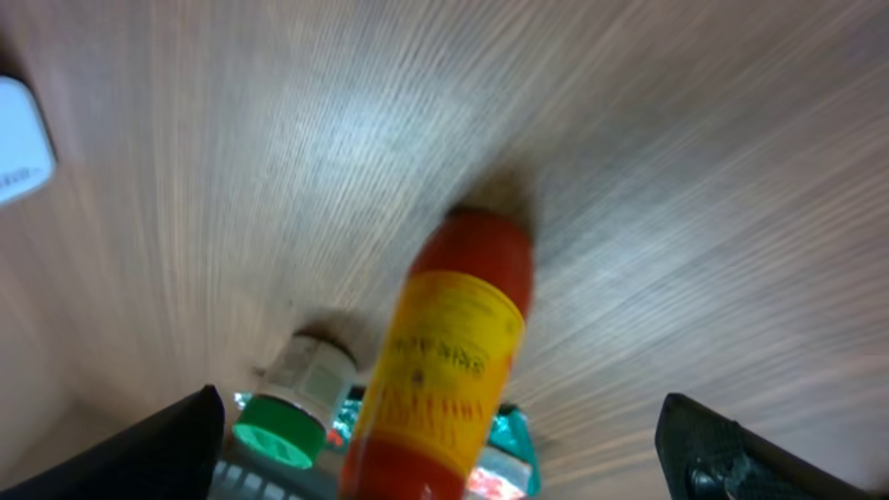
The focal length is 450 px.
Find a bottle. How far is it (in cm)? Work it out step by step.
Pixel: (452, 342)
Edge pixels: (384, 344), (502, 385)
Apparent size = √((502 - 384)² + (385 - 344)²) = 125 px
Actual size ≈ 5.3 cm
Distance = focal length × actual size / apparent size = 450 × 5.3 / 125 = 19.1 cm
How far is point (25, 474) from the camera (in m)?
0.81
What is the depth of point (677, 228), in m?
0.21
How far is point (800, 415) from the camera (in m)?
0.27
